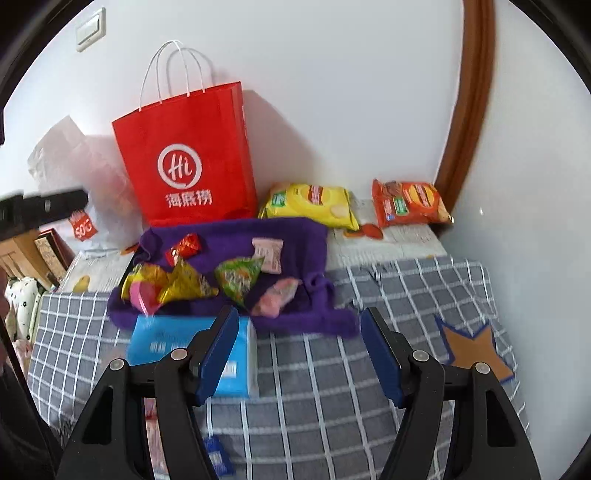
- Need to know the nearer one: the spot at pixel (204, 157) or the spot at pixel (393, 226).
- The spot at pixel (204, 157)
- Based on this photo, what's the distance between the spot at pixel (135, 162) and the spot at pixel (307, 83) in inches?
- 13.5 inches
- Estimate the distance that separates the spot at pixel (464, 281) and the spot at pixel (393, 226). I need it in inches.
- 7.5 inches
